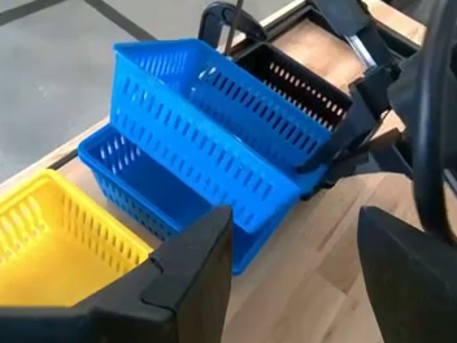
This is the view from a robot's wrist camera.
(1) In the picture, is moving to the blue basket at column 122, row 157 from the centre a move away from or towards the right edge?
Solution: away from
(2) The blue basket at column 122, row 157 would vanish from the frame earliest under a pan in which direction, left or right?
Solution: right
